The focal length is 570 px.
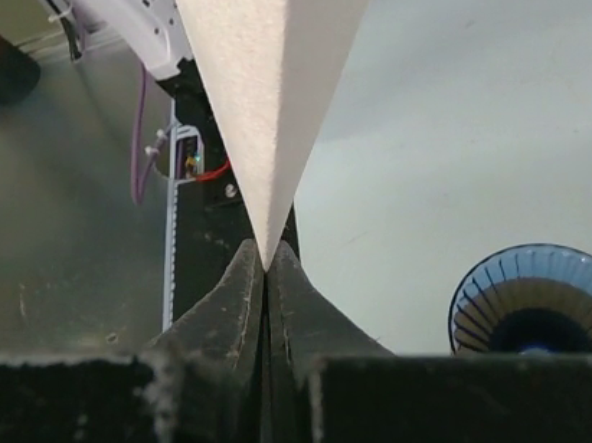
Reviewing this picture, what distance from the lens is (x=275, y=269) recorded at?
0.118m

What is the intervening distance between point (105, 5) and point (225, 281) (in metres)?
0.460

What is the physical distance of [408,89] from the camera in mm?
644

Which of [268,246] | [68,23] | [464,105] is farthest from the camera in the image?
[68,23]

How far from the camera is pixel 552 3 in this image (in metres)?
0.648

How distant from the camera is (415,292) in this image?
1.731ft

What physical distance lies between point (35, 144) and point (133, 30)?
360mm

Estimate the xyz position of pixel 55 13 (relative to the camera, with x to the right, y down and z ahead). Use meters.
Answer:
(-0.375, -0.324, 0.840)

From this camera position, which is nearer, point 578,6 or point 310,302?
point 310,302

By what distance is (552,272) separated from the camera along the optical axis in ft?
1.064

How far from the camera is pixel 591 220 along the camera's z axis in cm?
51.5

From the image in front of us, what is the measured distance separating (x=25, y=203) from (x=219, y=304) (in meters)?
0.722

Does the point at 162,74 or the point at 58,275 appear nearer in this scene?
the point at 162,74

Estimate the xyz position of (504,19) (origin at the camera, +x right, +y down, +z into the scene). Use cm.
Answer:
(24.5, -23.8, 65.6)

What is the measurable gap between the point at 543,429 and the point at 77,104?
86.0 cm

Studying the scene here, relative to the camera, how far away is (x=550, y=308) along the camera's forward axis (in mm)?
344

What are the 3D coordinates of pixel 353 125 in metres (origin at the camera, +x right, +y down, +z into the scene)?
(0.065, -0.110, 0.641)

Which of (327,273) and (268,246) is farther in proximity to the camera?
(327,273)

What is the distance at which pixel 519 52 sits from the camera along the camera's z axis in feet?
2.057

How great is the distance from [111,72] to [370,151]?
17.13 inches

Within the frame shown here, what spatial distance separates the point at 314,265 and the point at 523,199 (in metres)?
0.210

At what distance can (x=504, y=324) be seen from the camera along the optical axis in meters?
0.351

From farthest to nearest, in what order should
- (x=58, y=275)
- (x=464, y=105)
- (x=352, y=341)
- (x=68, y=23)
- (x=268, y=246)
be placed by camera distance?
1. (x=68, y=23)
2. (x=58, y=275)
3. (x=464, y=105)
4. (x=268, y=246)
5. (x=352, y=341)
